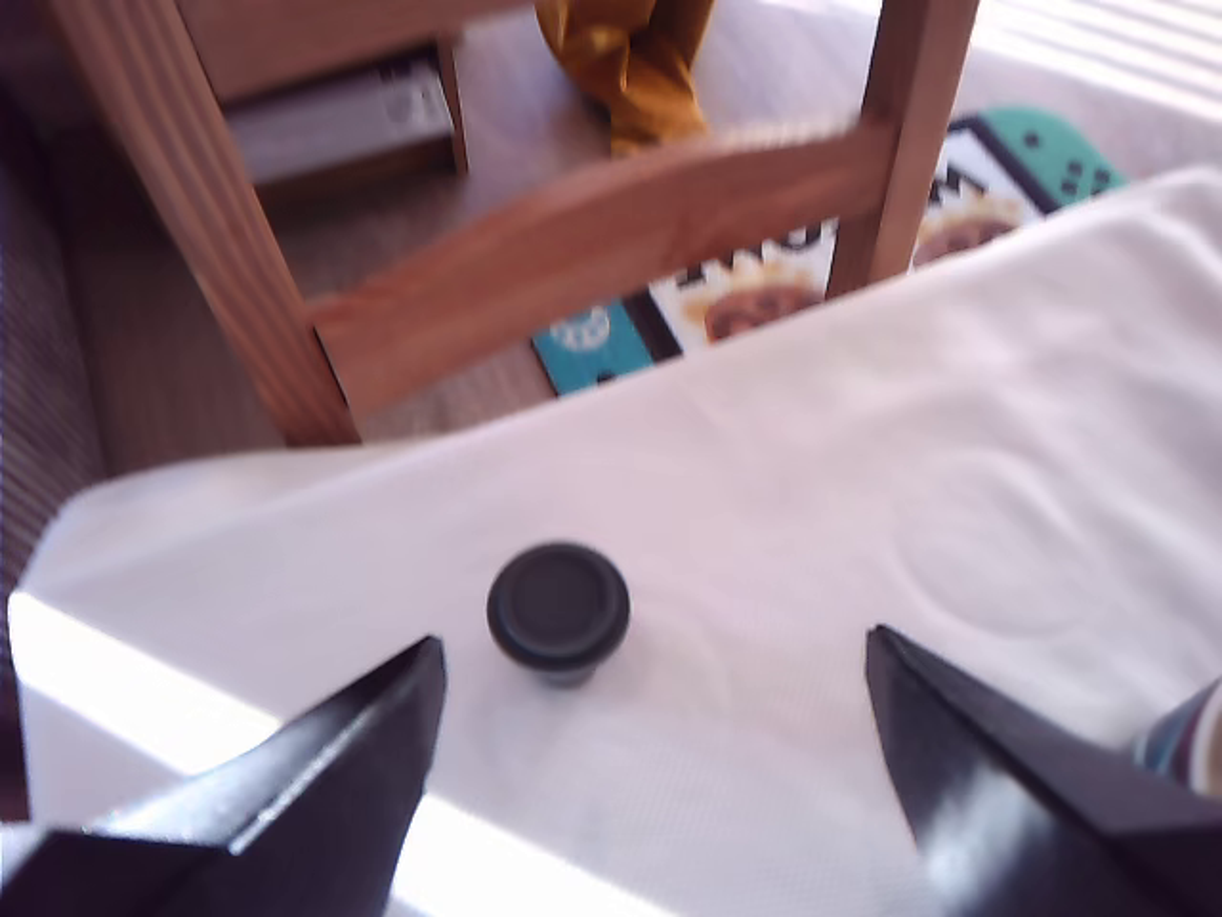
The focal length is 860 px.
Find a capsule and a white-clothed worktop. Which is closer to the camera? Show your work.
Capsule: at (558, 608), depth ≈ 22.9 cm
White-clothed worktop: at (860, 478), depth ≈ 29.4 cm
Comparison: 22.9 < 29.4
Closer to the camera: capsule
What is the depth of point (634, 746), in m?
0.24
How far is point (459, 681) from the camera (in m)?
0.25
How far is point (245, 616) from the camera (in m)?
0.26
